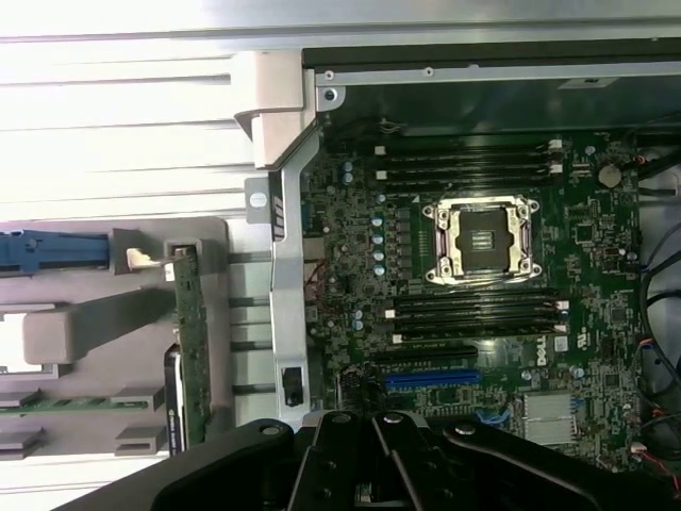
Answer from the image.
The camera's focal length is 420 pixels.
Tell me the distance between the camera and the spot at (x=462, y=248).
The range from the camera to the spot at (x=462, y=248) is 35.9 cm.
Camera-to-spot at (x=454, y=282) range?
Measured from the camera, the spot at (x=454, y=282) is 36.1 cm away.
Find the depth of the spot at (x=635, y=491).
The distance from the camera to the spot at (x=635, y=491) is 7.7 cm.
I want to know how far the spot at (x=517, y=128) is from the camera.
The spot at (x=517, y=128) lies at roughly 34.7 cm from the camera.
